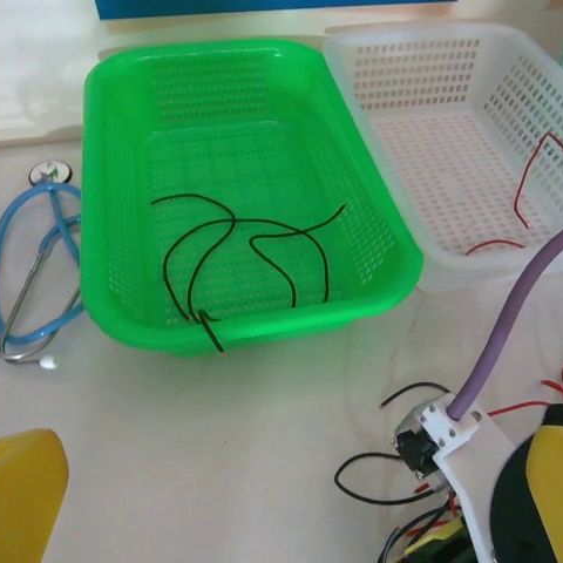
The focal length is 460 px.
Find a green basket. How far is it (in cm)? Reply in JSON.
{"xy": [242, 123], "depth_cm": 58.4}
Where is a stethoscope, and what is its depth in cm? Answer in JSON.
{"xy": [48, 176], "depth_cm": 51.6}
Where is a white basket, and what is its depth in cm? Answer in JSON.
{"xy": [455, 102], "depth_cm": 62.5}
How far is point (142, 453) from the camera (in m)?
0.363
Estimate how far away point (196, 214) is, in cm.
49.9
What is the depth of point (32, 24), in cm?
47.1
